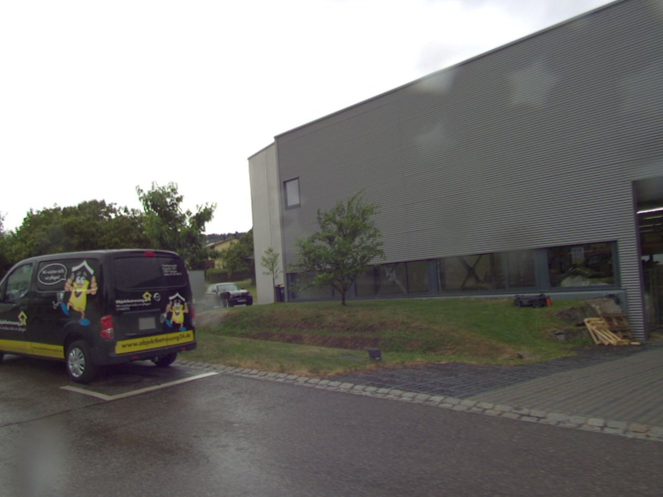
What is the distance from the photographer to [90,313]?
657cm

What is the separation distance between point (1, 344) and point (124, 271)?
3.03 meters

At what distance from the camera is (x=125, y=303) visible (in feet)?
21.9

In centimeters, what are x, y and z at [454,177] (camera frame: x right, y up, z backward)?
(434, 245, -1979)

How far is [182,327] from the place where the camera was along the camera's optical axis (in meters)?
7.54

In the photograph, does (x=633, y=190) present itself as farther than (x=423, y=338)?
Yes

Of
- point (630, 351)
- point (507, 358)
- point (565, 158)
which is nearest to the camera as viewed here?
point (507, 358)

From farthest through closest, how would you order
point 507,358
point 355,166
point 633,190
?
point 355,166 > point 633,190 > point 507,358

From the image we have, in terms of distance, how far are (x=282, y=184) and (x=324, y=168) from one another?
9.39 ft

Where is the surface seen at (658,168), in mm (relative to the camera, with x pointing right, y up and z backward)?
(8879, 2122, -15862)

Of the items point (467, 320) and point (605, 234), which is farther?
point (605, 234)

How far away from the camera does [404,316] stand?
15.4m

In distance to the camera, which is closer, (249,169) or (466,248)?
(466,248)

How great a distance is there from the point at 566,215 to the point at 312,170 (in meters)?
11.1

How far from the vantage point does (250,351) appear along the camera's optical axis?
933cm

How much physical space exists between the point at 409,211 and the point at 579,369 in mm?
12657

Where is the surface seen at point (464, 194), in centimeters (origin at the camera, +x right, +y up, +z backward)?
(466, 185, -1959)

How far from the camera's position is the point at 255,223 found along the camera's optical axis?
3095cm

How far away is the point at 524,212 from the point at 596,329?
4.61m

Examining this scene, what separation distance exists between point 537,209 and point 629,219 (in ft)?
8.31

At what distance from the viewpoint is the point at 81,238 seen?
1233 cm

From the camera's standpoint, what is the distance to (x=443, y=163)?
20.1 meters

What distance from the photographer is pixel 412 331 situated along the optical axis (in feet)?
47.5
